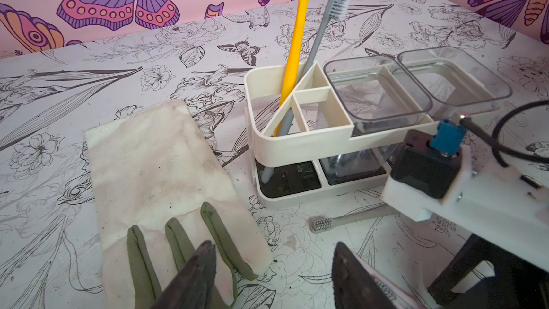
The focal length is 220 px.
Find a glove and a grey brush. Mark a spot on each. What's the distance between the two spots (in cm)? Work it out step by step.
Glove: pixel (157, 159), depth ~ 25.6 cm
Grey brush: pixel (317, 42), depth ~ 19.2 cm
Offset in the image plane ~ 20.6 cm
Depth offset = 25.6 - 19.2 = 6.4 cm
Total distance = sqrt(offset in the image plane**2 + depth offset**2) = sqrt(20.6**2 + 6.4**2) = 21.6 cm
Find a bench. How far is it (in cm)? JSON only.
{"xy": [43, 110], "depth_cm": 31.4}
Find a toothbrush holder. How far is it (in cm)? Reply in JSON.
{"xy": [303, 138], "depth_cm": 14.9}
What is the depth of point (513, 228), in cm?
11.0
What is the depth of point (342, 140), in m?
0.161
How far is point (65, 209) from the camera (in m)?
0.228
